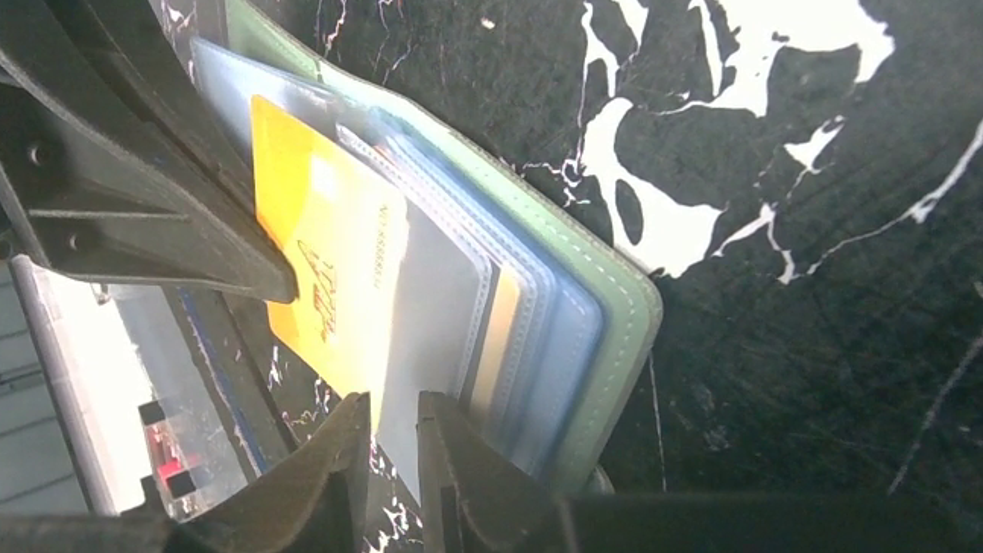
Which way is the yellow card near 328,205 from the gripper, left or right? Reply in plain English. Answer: My answer: left.
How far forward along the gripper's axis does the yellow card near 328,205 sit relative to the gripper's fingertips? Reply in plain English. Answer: Roughly 1.6in.
